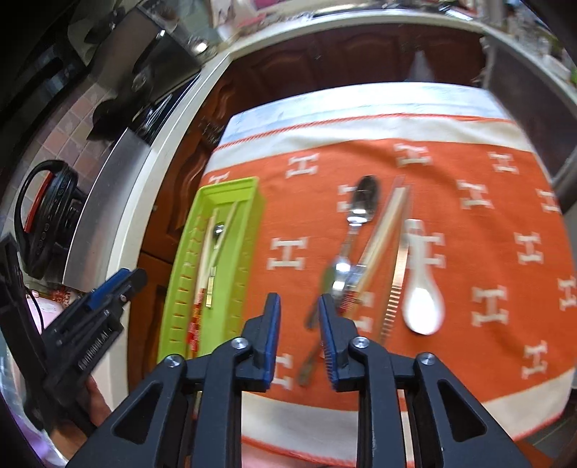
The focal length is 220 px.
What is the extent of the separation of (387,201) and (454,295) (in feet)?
0.467

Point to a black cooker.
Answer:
(46, 216)

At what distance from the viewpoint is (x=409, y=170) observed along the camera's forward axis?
26.6 centimetres

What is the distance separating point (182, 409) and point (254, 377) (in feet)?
0.095

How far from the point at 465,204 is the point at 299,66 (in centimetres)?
82.7

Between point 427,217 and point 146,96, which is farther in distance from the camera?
point 146,96

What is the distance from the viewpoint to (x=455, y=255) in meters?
0.213

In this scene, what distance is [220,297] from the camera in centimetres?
29.7

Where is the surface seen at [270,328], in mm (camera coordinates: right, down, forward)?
(-12, 34, 90)

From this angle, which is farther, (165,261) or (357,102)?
(165,261)

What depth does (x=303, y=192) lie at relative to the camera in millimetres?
314

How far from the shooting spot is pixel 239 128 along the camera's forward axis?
452mm

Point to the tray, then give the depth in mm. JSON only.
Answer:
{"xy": [230, 183], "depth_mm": 324}

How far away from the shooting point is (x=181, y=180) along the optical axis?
0.476 metres

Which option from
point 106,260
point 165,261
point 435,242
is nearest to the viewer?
point 435,242

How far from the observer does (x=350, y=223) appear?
270mm

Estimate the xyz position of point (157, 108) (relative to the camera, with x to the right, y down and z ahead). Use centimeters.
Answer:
(-47.3, -47.2, 52.4)

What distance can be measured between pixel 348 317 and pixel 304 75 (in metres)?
0.914

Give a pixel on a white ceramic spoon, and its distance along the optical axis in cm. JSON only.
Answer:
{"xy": [422, 303], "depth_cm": 20.2}

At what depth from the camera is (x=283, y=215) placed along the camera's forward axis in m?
0.311
